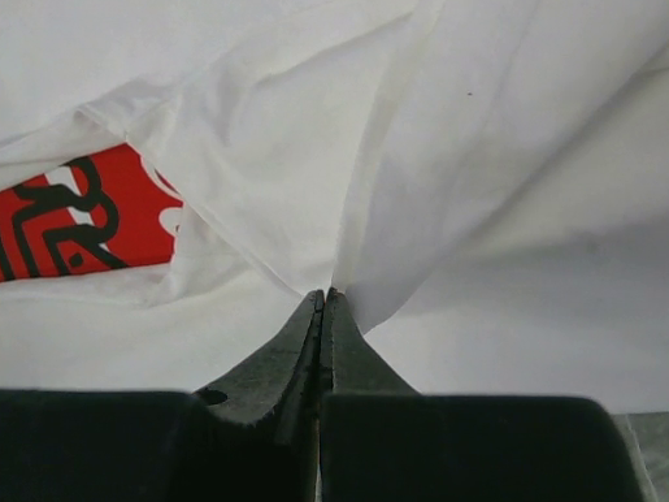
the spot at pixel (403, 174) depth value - 17.4 centimeters
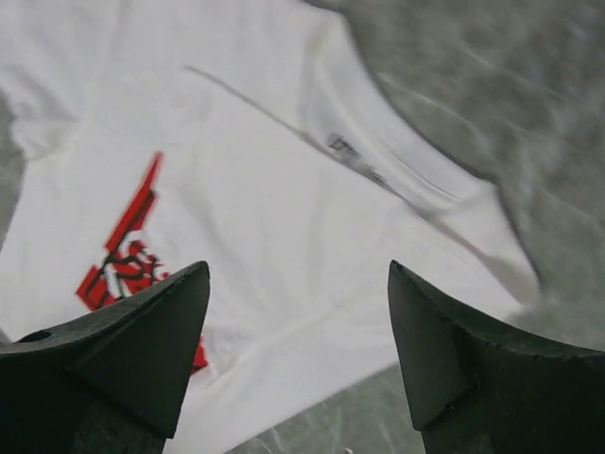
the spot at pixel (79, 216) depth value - 40.5 centimeters
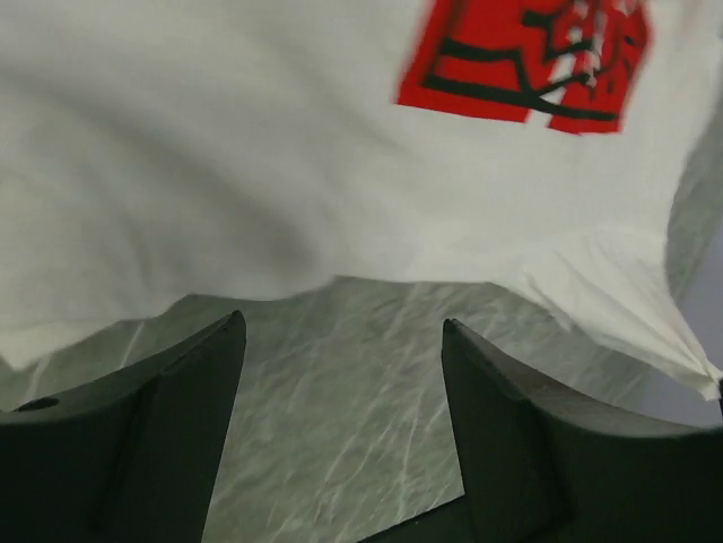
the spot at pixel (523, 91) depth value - 29.2 centimeters
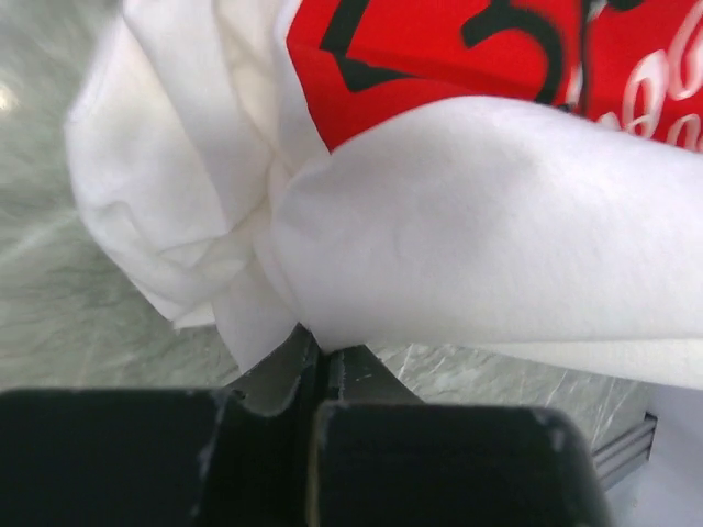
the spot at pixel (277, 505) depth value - 5.8 centimeters
